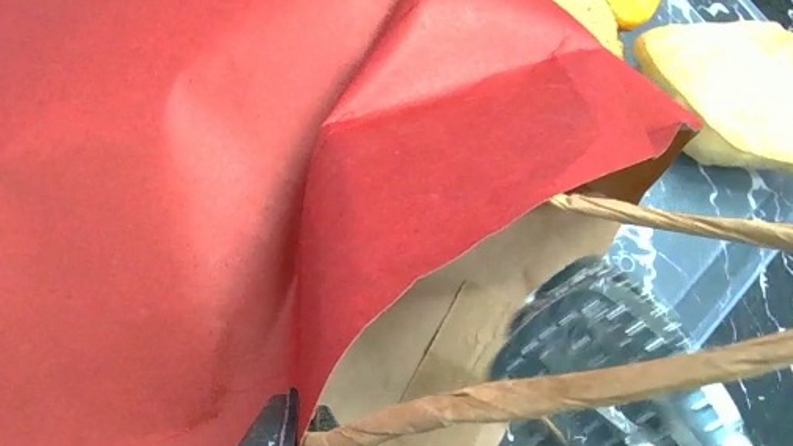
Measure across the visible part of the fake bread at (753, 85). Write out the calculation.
True size ≈ 8.0 cm
Edge pixels: (751, 167), (756, 23)
Size in the image = √((756 - 751)² + (167 - 23)²) = 144 px
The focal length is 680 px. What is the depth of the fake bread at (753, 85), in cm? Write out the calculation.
Distance from the camera = focal length × true size / size in the image = 680 × 8.0 / 144 = 37.8 cm
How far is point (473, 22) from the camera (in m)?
0.161
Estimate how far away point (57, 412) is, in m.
0.155
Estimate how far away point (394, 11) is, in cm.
16.7
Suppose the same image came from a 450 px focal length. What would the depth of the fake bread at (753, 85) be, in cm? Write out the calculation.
Distance from the camera = focal length × true size / size in the image = 450 × 8.0 / 144 = 25.0 cm
